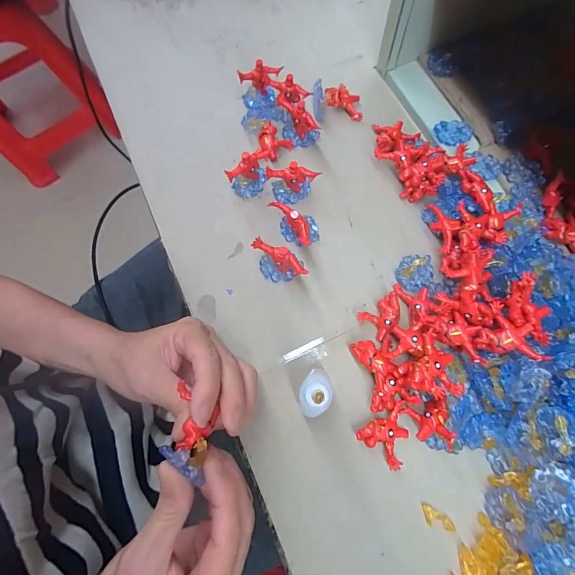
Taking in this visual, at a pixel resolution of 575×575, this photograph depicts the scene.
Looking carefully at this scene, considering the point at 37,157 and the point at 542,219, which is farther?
the point at 37,157

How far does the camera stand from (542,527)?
9.92 inches

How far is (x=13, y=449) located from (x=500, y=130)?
47.5 centimetres

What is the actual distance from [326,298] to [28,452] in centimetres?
24.5

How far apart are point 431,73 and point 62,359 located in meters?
0.45

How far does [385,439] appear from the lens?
10.83 inches

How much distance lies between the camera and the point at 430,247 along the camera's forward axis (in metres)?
0.32

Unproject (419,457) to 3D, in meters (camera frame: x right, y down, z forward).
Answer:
(0.104, 0.132, 0.279)

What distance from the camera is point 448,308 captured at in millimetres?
279

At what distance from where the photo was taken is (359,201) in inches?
13.34

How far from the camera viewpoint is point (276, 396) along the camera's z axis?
29.9 cm

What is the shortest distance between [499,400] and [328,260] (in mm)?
176

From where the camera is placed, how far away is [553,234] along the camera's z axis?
0.30 meters

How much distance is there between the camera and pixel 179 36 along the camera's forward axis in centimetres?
40.9

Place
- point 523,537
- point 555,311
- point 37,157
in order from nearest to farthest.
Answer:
point 523,537
point 555,311
point 37,157

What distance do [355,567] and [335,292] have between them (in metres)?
0.20

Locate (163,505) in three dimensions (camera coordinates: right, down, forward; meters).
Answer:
(-0.068, 0.119, 0.206)

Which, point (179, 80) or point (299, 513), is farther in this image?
point (179, 80)

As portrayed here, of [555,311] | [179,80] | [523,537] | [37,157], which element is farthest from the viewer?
[37,157]

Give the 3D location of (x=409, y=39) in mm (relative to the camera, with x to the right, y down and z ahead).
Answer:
(131, -263, 342)

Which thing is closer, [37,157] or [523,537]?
[523,537]

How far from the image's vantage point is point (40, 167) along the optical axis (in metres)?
1.09

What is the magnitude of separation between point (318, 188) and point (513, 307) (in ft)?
0.66
